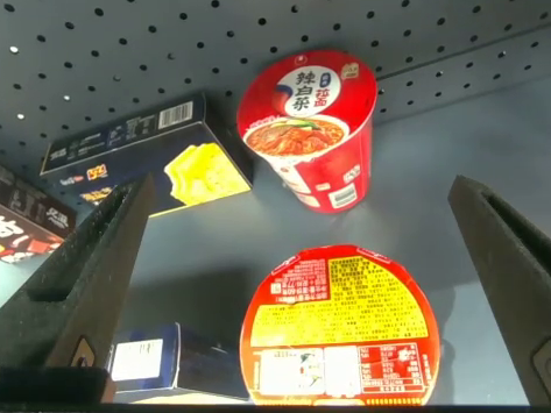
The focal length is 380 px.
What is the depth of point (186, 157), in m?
0.329
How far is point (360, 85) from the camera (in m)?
0.257
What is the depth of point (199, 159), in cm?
33.4
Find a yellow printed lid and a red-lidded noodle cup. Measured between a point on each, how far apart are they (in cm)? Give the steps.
Yellow printed lid: pixel (339, 320), depth: about 18.6 cm
Red-lidded noodle cup: pixel (309, 127), depth: about 25.5 cm
Difference in the image plane: about 11.0 cm
Depth difference = 25.5 - 18.6 = 6.9 cm
Distance = sqrt(difference in the image plane^2 + depth difference^2) = sqrt(11.0^2 + 6.9^2) = 13.0 cm
